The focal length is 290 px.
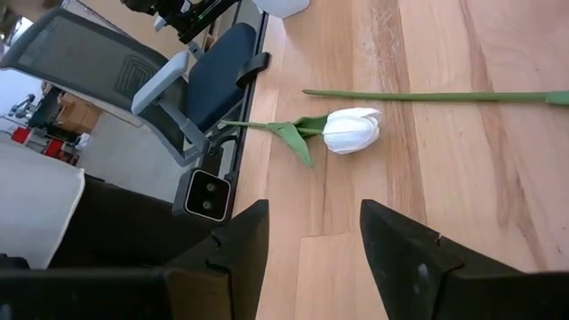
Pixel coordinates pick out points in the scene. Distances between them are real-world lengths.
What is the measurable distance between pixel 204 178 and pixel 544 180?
0.246m

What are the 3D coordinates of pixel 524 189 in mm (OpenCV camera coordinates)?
(120, 14, 143)

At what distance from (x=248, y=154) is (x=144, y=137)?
3235 mm

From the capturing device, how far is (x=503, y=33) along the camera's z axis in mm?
183

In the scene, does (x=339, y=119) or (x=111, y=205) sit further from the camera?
(x=111, y=205)

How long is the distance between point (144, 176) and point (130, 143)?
0.961 meters

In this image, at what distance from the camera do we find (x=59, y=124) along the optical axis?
4.901 meters

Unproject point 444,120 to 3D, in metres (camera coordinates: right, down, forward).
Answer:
(0.103, -0.027, 0.185)

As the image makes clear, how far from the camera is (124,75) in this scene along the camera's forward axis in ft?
3.759

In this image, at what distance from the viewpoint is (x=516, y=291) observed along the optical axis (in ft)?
0.137

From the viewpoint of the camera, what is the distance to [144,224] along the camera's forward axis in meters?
0.675

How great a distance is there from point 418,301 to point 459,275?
0.017 meters

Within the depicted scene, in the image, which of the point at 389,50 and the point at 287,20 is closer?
the point at 389,50

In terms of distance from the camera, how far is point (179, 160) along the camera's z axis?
3.987 ft

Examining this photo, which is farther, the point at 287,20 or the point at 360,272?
the point at 287,20

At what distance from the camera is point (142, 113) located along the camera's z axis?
100.4cm

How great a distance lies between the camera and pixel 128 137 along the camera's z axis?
355.7 cm
